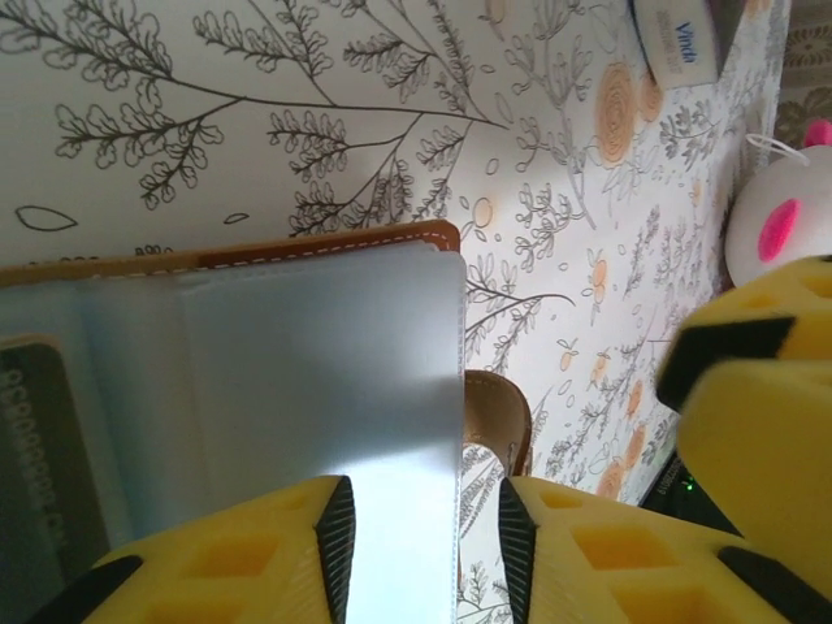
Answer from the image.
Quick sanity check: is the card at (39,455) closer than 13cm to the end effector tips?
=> Yes
